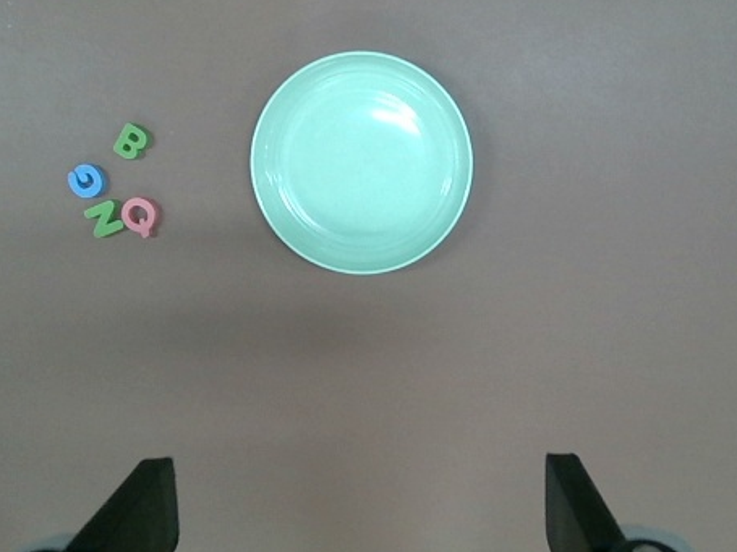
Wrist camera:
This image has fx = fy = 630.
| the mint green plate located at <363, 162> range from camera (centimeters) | 58 |
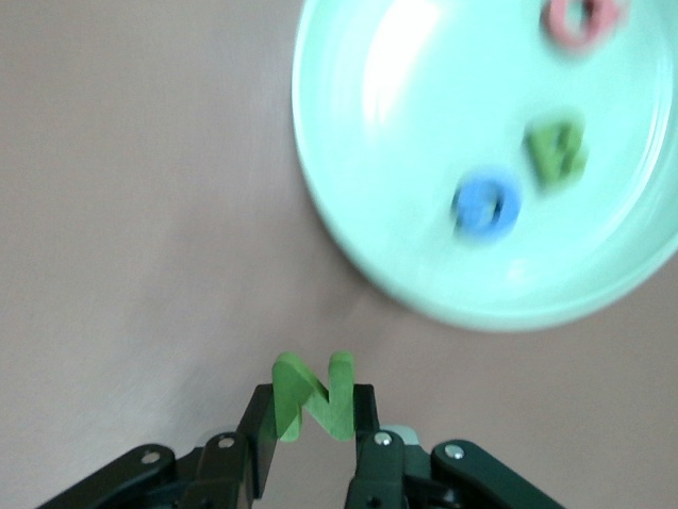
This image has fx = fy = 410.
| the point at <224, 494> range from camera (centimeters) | 9 |
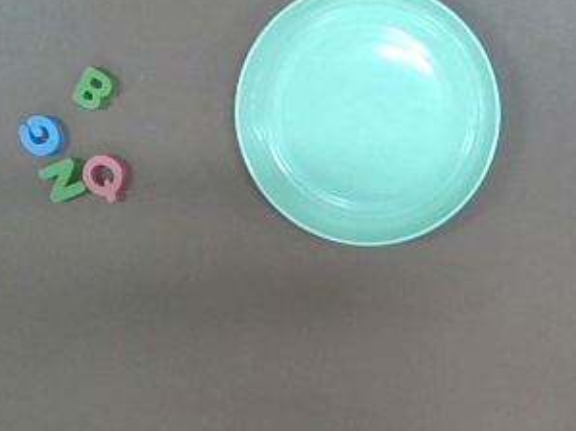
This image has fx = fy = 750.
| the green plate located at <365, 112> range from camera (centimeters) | 57 |
